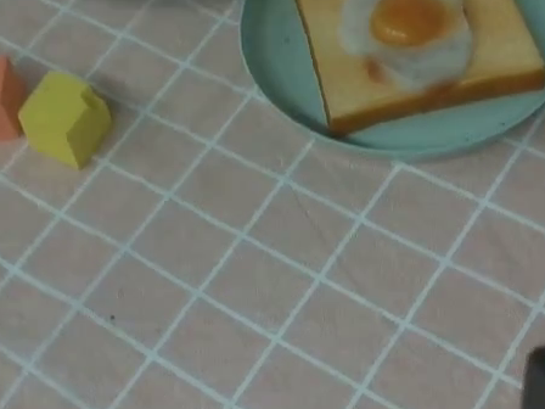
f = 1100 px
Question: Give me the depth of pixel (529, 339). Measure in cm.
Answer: 53.8

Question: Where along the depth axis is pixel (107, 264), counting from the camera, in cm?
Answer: 58.1

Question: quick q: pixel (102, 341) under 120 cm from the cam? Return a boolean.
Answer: true

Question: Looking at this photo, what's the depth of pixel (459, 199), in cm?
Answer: 58.2

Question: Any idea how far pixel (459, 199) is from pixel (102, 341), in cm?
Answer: 19.7

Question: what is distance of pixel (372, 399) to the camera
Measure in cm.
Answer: 52.8

